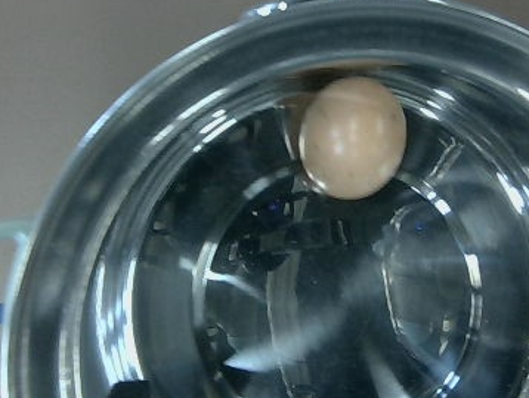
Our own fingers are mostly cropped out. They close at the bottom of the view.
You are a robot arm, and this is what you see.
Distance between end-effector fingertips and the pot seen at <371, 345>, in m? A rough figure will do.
0.16 metres
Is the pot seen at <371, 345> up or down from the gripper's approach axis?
down
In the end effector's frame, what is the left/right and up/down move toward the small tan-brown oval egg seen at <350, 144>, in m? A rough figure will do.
right: 0.01 metres, up: 0.05 metres
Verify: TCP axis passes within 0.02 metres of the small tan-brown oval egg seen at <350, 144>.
no
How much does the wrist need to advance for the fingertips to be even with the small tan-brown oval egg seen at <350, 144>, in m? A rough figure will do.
0.12 metres
